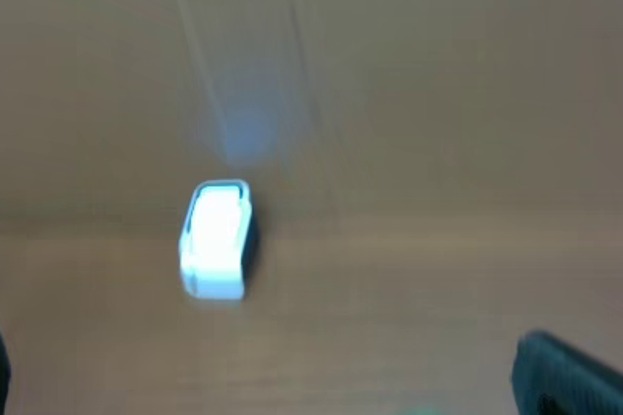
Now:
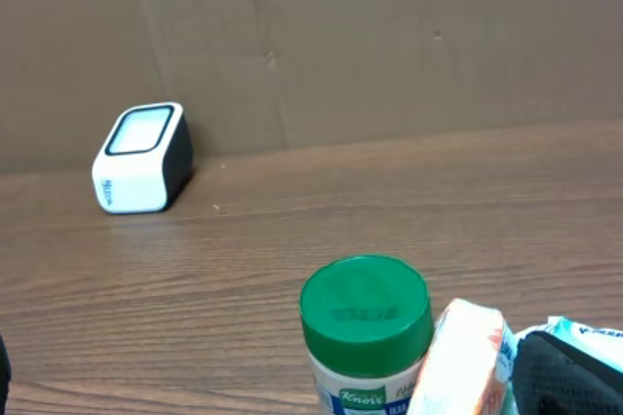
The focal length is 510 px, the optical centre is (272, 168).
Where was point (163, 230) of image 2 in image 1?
[245, 325]
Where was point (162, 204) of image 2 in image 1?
[240, 295]
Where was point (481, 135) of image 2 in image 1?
[513, 234]
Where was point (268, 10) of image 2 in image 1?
[326, 125]
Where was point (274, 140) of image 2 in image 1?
[329, 222]
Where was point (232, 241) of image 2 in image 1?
[305, 344]
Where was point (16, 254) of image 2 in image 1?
[124, 338]
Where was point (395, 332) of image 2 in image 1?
out of view
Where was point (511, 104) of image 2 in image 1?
[540, 207]
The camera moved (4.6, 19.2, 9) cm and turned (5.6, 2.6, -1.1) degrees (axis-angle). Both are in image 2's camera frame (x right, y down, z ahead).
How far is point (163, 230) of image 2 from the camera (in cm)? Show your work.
Same point in image 1: (245, 325)
Lens distortion: small
Without the rotation = (245, 325) rotated by (-5.6, -2.6, 1.1) degrees = (217, 381)
Shift in y = 381 − 230 = 151 px
Pixels from centre = 381 − 168 = 213 px
Depth = (focal length × move down − pixels from centre × move ahead) / shift = (510 × 19.2 − 213 × 9) / 151 = (9792 − 1917) / 151 = 7875 / 151 = 52.2 cm
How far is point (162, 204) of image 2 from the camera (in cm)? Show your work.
Same point in image 1: (240, 295)
Lens distortion: small
Without the rotation = (240, 295) rotated by (-5.6, -2.6, 1.1) degrees = (212, 349)
Shift in y = 349 − 204 = 145 px
Pixels from centre = 349 − 168 = 181 px
Depth = (focal length × move down − pixels from centre × move ahead) / shift = (510 × 19.2 − 181 × 9) / 145 = (9792 − 1629) / 145 = 8163 / 145 = 56.3 cm
